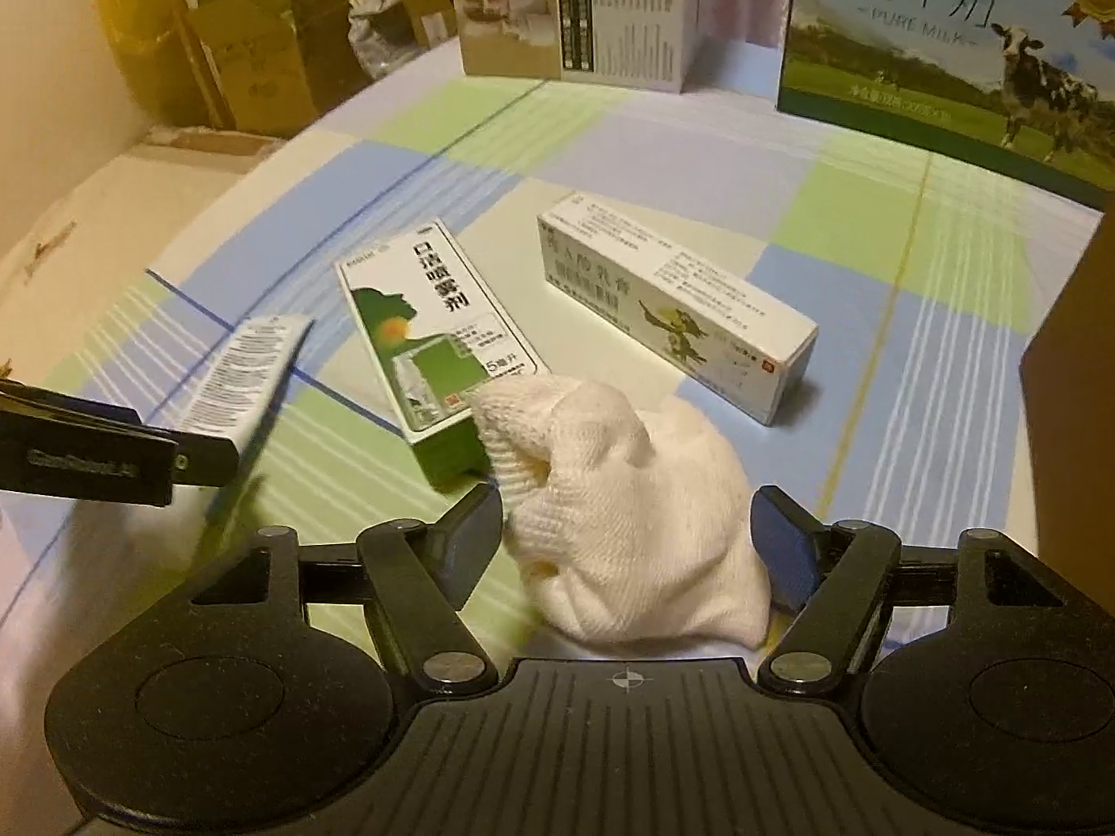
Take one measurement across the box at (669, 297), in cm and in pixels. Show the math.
Real size ≈ 4.4 cm
Edges: (640, 343), (697, 255)
Size in pixels = sqrt((697 - 640)^2 + (343 - 255)^2) = 105 px
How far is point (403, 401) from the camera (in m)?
0.193
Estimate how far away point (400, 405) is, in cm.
19.2
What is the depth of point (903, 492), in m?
0.201
